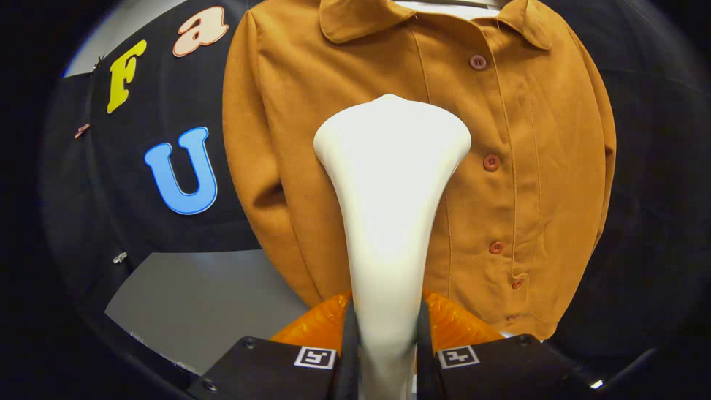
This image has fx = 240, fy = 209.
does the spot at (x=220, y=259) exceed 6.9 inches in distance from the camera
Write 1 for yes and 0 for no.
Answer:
1
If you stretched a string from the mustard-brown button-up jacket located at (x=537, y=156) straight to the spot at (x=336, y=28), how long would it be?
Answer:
I'd say 22.3 centimeters.
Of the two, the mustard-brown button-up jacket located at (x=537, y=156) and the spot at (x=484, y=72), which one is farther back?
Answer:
The mustard-brown button-up jacket located at (x=537, y=156) is the farther one.
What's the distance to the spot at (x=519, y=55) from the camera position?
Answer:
About 14.1 centimeters from the camera.
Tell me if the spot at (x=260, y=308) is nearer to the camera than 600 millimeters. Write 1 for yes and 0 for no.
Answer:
1
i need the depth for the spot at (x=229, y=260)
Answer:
That's 38.1 centimeters.
